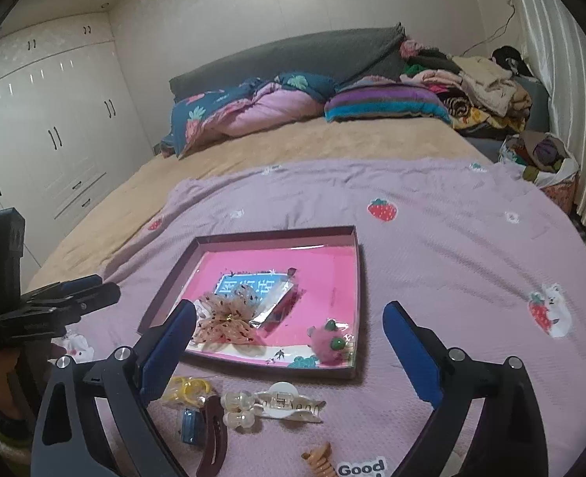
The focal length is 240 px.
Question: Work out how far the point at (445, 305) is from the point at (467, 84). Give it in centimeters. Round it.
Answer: 159

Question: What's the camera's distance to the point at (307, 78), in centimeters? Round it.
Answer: 107

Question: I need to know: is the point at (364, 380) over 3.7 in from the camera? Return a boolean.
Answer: true

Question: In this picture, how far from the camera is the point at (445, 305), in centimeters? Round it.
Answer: 25

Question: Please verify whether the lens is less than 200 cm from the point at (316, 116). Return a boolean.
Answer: true

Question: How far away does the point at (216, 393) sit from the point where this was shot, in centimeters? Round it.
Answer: 23

